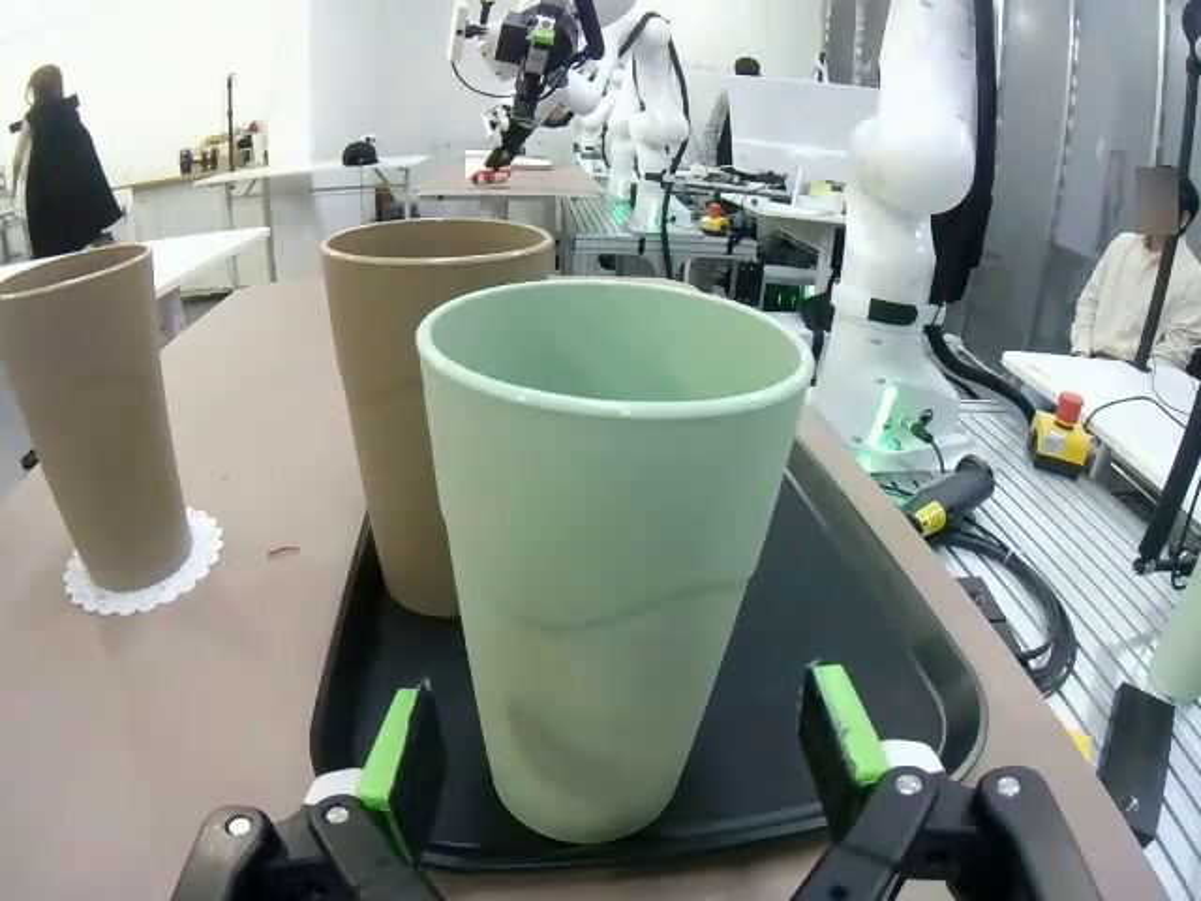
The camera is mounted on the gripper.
Ignore everything else; how wide is the mint cup?
Around 0.072 meters across.
Say the depth of the mint cup.
0.129 meters.
Give the depth of the scalloped white coaster relative to the camera.
The scalloped white coaster sits about 0.274 meters away.
What is the direct line distance between the scalloped white coaster @ (x=147, y=601) and the mint cup @ (x=610, y=565)?
My estimate is 0.271 meters.
